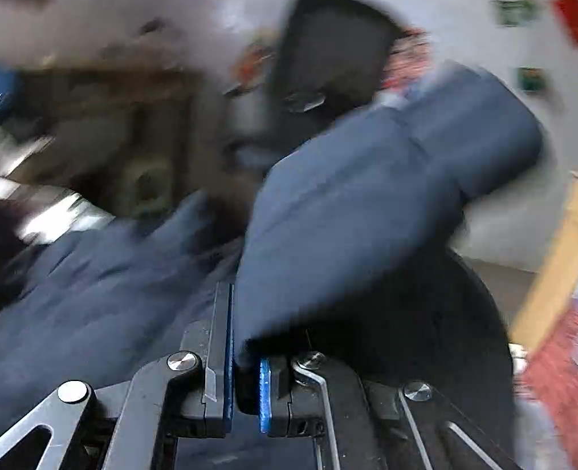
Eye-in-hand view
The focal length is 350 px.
> How far do you reckon point [196, 32] is from point [47, 141], in mm? A rough figure will do. Digits only.
1244
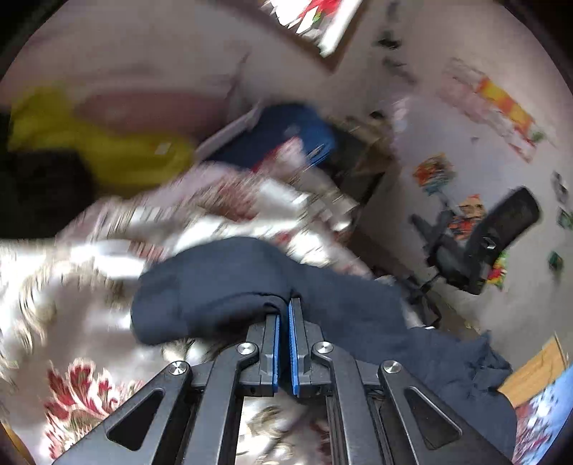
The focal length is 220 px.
> How far do you reckon point [354, 109] is from point [271, 194], in mm? A rough figure will do. Digits only.
1349
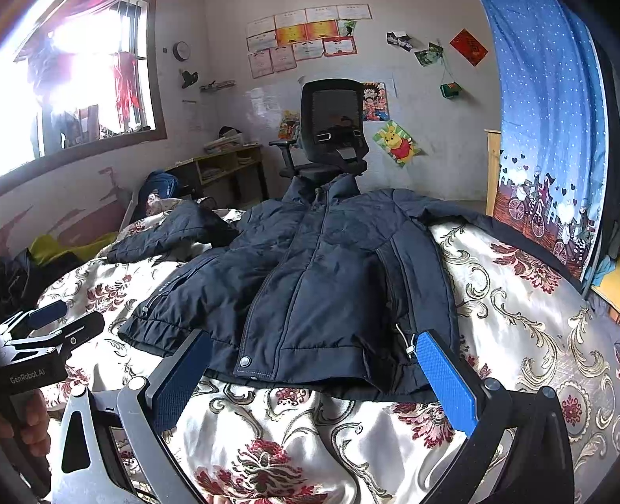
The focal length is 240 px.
> How far do you reckon point [325, 447] is from point [335, 350], in mm? A rough figure will do. Digits only.
105
